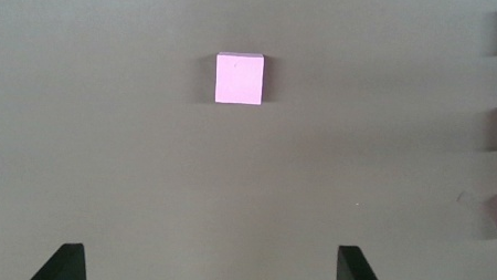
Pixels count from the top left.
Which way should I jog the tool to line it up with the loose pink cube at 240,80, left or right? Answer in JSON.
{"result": "right"}
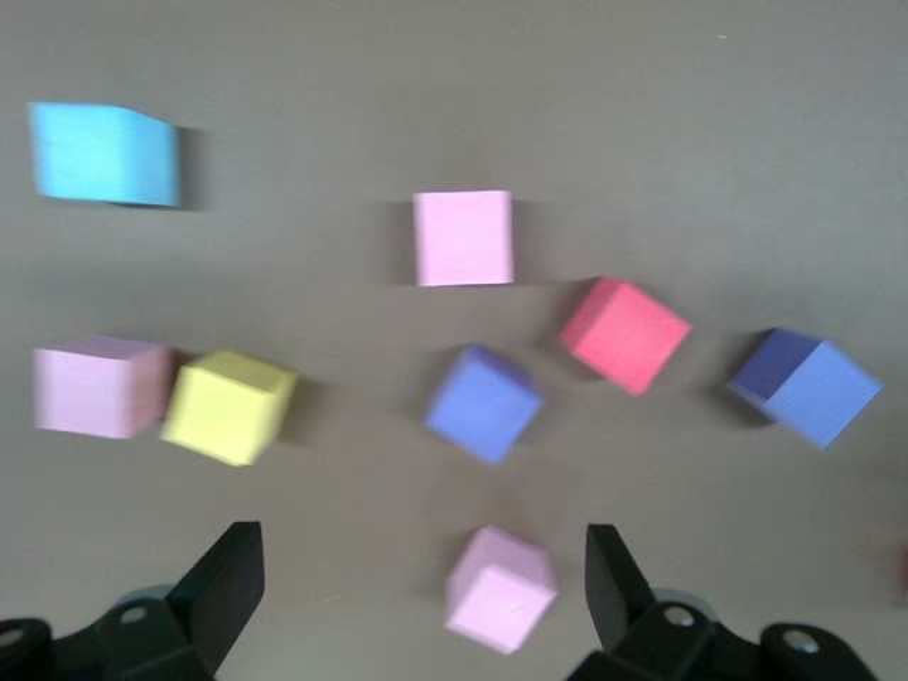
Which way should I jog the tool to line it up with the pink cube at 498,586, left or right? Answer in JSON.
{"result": "right"}
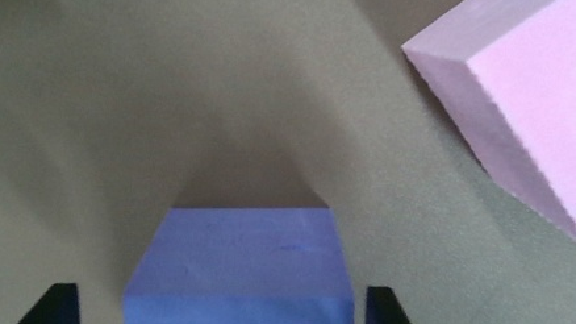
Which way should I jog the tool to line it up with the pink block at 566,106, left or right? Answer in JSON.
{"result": "right"}
